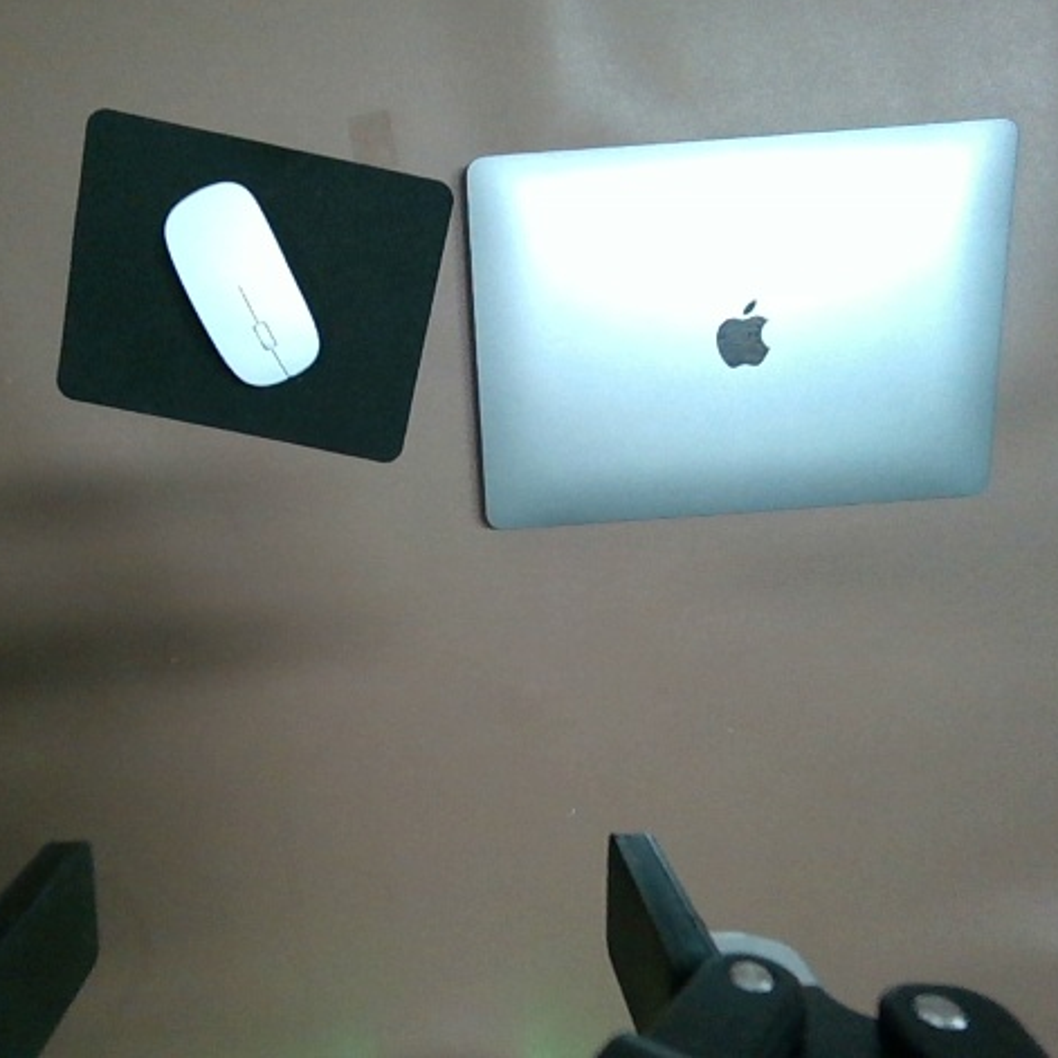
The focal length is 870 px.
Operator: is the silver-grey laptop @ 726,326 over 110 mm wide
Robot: Yep.
